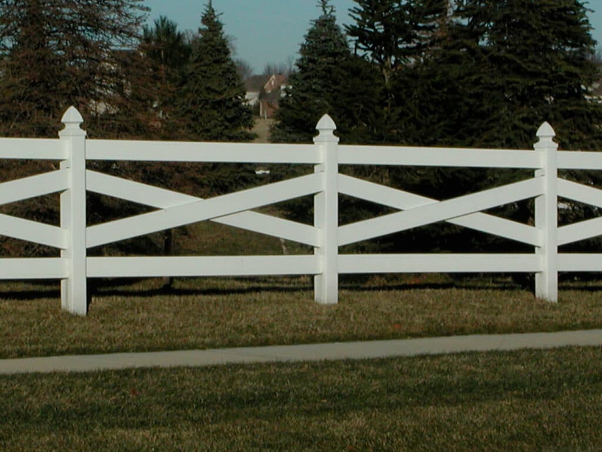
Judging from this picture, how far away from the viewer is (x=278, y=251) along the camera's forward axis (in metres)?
22.5

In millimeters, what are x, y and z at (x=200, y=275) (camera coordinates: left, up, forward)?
(978, -476, 10102)

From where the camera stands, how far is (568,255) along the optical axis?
11.6 meters

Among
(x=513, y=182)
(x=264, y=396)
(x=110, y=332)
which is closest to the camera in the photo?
(x=264, y=396)

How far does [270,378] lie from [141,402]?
3.52 ft

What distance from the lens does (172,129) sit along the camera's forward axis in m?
14.3

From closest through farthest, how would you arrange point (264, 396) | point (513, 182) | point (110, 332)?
point (264, 396)
point (110, 332)
point (513, 182)

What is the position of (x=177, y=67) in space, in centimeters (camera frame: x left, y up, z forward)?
(389, 500, 3288)

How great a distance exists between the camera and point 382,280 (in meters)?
14.4

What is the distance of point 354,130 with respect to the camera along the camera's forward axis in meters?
14.5

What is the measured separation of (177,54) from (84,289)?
81.3ft

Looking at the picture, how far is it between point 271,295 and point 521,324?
2.75 meters

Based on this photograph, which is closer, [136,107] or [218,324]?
[218,324]

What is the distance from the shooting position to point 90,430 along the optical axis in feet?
18.2

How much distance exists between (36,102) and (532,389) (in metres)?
9.03

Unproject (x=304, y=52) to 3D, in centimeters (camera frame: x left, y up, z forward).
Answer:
(-13, 574, 3453)

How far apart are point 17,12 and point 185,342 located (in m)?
7.04

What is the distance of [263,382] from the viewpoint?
6.83m

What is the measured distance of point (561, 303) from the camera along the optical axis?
11266 mm

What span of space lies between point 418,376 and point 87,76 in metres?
8.17

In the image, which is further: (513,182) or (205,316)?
(513,182)

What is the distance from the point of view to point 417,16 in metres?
15.4
